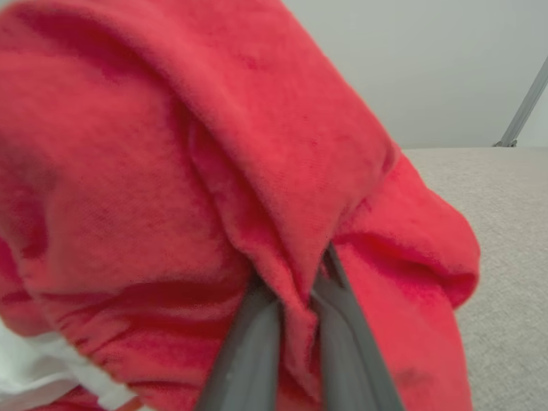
The spot at pixel (466, 1) sits 686 mm from the camera.
The estimated depth of the spot at pixel (547, 27) from the camera is 814 mm.
Comparing the spot at pixel (439, 134) and the spot at pixel (367, 59), the smaller distance from the camera belongs to the spot at pixel (367, 59).
